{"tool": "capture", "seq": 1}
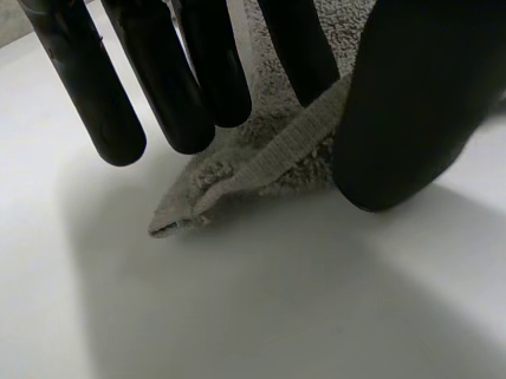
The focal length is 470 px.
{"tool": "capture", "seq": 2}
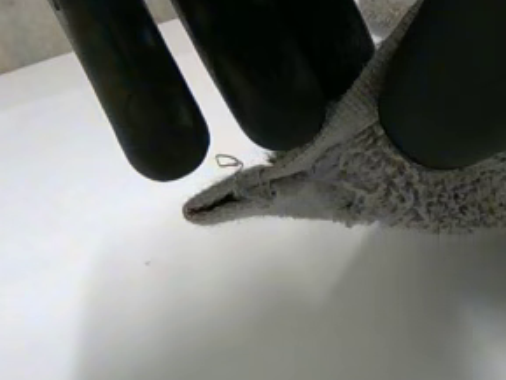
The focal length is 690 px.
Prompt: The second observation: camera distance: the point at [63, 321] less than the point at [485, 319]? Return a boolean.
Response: false

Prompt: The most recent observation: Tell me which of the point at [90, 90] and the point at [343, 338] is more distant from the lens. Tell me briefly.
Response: It's the point at [90, 90].

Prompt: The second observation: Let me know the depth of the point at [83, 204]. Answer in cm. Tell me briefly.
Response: Its depth is about 31.1 cm.

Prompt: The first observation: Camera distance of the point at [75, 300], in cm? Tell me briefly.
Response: 12.6 cm or so.

